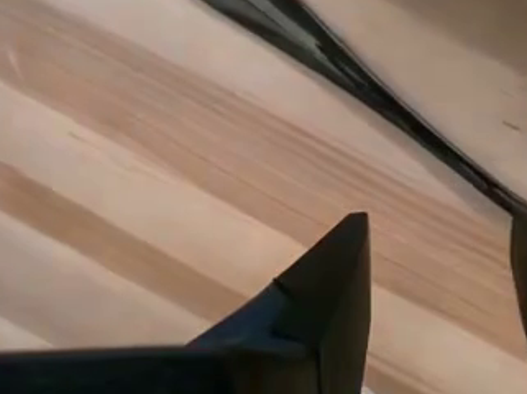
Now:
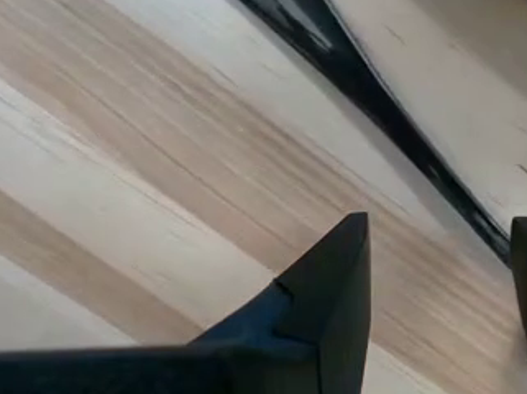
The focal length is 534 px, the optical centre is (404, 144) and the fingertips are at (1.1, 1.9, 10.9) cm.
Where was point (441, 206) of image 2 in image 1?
[443, 170]
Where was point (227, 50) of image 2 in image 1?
[242, 69]
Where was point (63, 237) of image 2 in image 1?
[147, 245]
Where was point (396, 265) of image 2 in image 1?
[414, 228]
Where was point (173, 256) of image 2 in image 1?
[234, 250]
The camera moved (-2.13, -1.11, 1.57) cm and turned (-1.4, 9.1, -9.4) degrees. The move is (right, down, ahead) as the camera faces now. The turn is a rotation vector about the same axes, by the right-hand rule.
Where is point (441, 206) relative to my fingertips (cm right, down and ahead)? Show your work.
In image 1: (443, 170)
Lens distortion: small
Corrected for the turn = (443, 170) rotated by (1.4, -9.1, 9.4) degrees = (355, 156)
Parallax in x = 355 - 441 = -86 px
Pixels from centre = 355 - 404 = -49 px
Depth = (focal length * move right - pixels from centre * move ahead) / parallax = (534 * (-2.13) - (-49) * 1.57) / (-86) = (-1137.42 - (-76.93)) / (-86) = -1060.49 / (-86) = 12.3 cm
Right of the camera = (x - centre x) * depth / focal length = (441 - 404) * 12.3 / 534 = 0.9 cm
Down from the camera = (y - centre y) * depth / focal length = (206 - 144) * 12.3 / 534 = 1.4 cm
Offset = (right, down, depth) - fingertips = (0.9, 1.4, 12.3) - (1.1, 1.9, 10.9) = (-0.2, -0.5, 1.4) cm
If I closed now, would that point be between the fingertips? maybe
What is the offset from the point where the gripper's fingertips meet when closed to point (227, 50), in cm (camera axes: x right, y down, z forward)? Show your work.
In image 1: (242, 69)
Lens distortion: small
Corrected for the turn = (242, 69) rotated by (1.4, -9.1, 9.4) degrees = (160, 16)
Parallax in x = 160 - 227 = -67 px
Pixels from centre = 160 - 404 = -244 px
Depth = (focal length * move right - pixels from centre * move ahead) / parallax = (534 * (-2.13) - (-244) * 1.57) / (-67) = (-1137.42 - (-383.08)) / (-67) = -754.34 / (-67) = 11.3 cm
Right of the camera = (x - centre x) * depth / focal length = (227 - 404) * 11.3 / 534 = -3.7 cm
Down from the camera = (y - centre y) * depth / focal length = (50 - 144) * 11.3 / 534 = -2.0 cm
Offset = (right, down, depth) - fingertips = (-3.7, -2.0, 11.3) - (1.1, 1.9, 10.9) = (-4.8, -3.9, 0.4) cm
If I closed now, would that point be between the fingertips? no
